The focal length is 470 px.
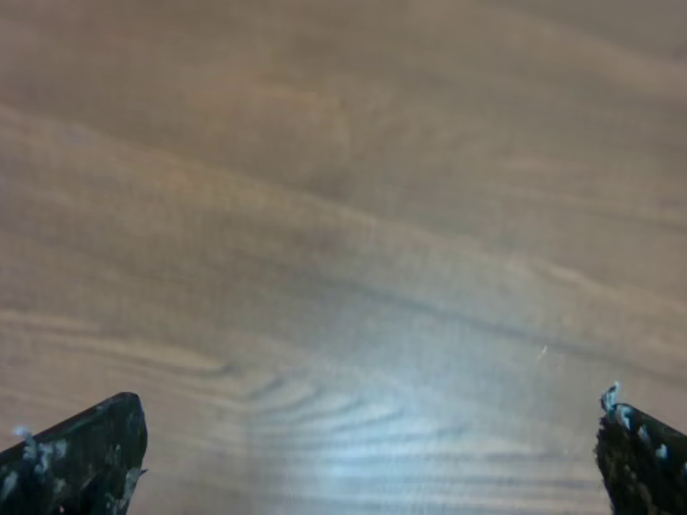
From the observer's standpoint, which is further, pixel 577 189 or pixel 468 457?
pixel 577 189

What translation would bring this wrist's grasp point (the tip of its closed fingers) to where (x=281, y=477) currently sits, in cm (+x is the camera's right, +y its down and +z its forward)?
(-4.8, 11.7, 22.6)

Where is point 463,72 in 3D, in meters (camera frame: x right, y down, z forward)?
(0.137, -0.212, 0.521)

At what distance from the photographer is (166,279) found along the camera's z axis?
376mm

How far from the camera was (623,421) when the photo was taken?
8.4 centimetres

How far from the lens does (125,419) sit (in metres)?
0.092

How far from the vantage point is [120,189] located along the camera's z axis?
40.8 cm

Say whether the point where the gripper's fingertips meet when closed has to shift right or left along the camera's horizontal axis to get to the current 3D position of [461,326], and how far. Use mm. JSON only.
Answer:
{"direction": "right", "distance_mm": 93}

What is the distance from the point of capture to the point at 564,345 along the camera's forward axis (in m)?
0.384

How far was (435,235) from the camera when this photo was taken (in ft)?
1.376

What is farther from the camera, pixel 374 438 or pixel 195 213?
pixel 195 213

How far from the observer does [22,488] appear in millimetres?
67

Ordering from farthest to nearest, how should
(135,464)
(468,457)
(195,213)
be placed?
(195,213) > (468,457) > (135,464)

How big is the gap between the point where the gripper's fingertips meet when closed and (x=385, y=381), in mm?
270

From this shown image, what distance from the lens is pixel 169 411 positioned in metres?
0.334

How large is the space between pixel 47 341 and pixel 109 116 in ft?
0.694

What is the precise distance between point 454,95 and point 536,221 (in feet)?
0.558

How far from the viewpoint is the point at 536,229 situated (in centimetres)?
43.5

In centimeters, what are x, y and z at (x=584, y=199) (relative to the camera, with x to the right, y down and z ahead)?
(24.8, -6.0, 45.7)

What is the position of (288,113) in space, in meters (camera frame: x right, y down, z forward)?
(-0.053, -0.142, 0.466)

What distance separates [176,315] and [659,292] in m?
0.429

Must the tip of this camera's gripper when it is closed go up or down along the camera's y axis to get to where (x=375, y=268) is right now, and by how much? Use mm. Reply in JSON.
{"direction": "up", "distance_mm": 25}

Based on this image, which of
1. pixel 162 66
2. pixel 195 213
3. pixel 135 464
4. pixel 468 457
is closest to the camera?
pixel 135 464

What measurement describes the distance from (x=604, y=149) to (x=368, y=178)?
0.273 meters

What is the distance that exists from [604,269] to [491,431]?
197mm

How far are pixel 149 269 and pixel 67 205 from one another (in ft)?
0.299

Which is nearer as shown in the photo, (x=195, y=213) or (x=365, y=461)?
(x=365, y=461)
